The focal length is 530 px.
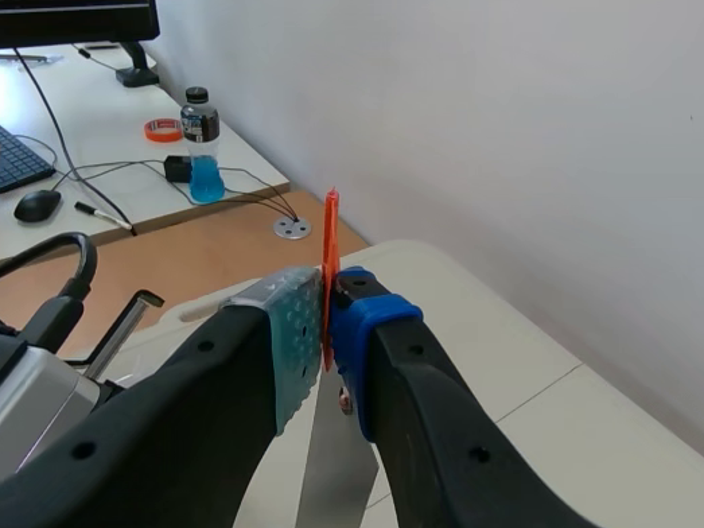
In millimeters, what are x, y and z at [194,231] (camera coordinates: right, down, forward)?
(-302, -63, 1033)

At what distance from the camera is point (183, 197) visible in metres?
1.096

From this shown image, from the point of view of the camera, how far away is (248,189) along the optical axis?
44.91 inches

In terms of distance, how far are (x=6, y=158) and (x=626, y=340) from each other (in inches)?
47.95

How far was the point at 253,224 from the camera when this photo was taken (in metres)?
1.062

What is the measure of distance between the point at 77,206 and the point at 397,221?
0.619 m

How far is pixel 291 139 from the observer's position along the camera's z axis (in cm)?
115.6

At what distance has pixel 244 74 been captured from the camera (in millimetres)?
1239

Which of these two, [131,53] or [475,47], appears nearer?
[475,47]

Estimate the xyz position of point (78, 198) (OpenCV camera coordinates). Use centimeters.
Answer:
(-53.8, -12.8, 106.3)

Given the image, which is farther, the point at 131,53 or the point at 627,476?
the point at 131,53

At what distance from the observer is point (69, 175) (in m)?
1.124

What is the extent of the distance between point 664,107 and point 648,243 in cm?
14.7

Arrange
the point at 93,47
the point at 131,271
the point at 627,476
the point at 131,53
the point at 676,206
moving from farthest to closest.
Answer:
the point at 93,47, the point at 131,53, the point at 131,271, the point at 676,206, the point at 627,476

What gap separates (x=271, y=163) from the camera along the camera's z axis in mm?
1271

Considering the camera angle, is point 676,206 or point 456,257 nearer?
point 676,206

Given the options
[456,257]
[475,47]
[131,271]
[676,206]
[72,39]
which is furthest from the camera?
[72,39]

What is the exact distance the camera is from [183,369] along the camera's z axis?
0.082 meters

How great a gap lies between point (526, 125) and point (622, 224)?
0.170 metres

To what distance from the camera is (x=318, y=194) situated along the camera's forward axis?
1.140 metres

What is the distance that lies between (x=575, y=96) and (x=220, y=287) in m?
0.624

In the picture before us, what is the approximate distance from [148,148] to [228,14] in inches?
13.98

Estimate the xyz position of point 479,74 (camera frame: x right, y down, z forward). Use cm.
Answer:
(16.8, -24.8, 68.7)
